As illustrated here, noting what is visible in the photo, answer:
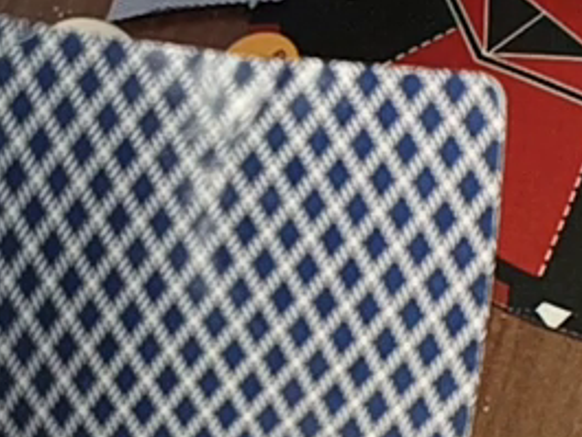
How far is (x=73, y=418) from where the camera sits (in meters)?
0.059

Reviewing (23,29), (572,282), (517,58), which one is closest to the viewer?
(23,29)

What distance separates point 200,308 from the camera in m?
0.061

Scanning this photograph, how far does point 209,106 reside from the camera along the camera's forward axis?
0.197 ft

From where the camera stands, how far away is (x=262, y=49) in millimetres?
388

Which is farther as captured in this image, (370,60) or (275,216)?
(370,60)

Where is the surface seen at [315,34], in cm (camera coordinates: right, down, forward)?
(1.4, -9.8, 38.7)

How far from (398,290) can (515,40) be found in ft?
1.059

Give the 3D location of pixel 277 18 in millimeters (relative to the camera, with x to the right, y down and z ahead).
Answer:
(-6, -110, 397)

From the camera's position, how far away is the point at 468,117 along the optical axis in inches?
2.62

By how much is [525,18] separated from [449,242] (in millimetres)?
330

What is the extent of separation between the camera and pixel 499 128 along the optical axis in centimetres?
6.7

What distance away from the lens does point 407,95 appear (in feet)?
0.213

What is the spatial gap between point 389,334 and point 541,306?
253mm

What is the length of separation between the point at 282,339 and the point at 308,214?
11 millimetres

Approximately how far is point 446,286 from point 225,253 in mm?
21

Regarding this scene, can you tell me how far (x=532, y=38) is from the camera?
354 mm

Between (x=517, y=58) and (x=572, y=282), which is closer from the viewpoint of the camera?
(x=572, y=282)

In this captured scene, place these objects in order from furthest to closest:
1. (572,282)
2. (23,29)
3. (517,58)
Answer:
(517,58) > (572,282) > (23,29)

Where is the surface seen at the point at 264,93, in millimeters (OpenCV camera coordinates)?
(-2, -10, 61)

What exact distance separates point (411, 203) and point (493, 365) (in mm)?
248

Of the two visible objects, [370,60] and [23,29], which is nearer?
[23,29]

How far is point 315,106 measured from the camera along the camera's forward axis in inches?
2.47
